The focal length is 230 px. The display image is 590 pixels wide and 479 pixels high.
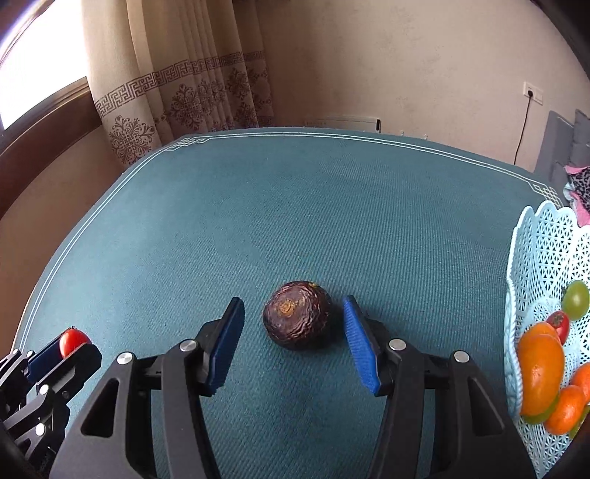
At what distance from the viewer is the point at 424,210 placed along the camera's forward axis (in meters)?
0.182

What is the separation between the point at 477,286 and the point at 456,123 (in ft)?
4.081

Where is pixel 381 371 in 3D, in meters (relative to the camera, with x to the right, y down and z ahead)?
(0.032, 0.046, 0.067)

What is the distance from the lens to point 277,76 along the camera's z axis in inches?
39.21

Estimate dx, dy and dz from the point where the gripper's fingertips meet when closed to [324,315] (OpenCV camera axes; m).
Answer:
(0.015, 0.000, -0.020)

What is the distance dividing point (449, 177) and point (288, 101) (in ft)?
3.815

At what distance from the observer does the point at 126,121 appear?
0.369 m

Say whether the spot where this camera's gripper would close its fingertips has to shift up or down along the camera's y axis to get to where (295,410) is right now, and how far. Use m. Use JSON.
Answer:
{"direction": "down", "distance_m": 0.053}

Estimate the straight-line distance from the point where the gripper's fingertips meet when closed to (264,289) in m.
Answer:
0.030

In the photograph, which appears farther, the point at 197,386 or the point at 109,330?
the point at 109,330

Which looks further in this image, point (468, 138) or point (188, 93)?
point (468, 138)

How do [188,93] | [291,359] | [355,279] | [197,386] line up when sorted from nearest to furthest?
1. [197,386]
2. [291,359]
3. [355,279]
4. [188,93]

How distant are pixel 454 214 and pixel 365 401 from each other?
0.180 meters

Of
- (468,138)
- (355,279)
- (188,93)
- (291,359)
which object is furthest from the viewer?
(468,138)

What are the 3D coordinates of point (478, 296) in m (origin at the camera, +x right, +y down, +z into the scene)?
(0.135, 0.039, 0.120)

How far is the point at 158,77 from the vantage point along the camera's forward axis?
41.6 centimetres

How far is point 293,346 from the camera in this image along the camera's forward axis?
0.361 feet

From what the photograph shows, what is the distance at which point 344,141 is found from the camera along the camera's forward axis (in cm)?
28.9

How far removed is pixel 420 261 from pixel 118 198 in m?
0.385

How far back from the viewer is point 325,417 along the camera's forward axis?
93 millimetres

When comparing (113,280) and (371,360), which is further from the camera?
(113,280)

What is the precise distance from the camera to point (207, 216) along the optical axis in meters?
0.208

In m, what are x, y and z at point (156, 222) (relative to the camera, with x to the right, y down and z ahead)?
(-0.147, -0.022, 0.213)

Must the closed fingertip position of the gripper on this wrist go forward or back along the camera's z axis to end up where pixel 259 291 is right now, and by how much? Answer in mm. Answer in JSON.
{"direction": "forward", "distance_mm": 21}

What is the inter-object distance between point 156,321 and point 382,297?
0.161 metres

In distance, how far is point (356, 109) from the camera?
103.1 centimetres

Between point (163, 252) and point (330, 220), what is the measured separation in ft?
0.497
